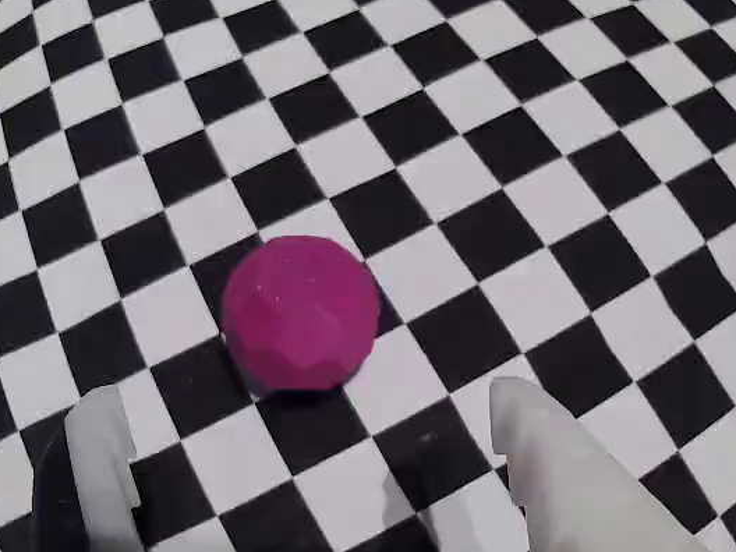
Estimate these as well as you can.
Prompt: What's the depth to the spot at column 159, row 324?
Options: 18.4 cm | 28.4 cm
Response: 18.4 cm

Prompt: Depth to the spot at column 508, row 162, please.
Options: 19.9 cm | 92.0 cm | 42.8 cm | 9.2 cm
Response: 19.9 cm

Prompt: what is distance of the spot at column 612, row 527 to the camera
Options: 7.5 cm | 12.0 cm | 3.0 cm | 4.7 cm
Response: 7.5 cm

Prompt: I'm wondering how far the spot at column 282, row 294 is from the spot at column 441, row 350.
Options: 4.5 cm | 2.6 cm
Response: 4.5 cm

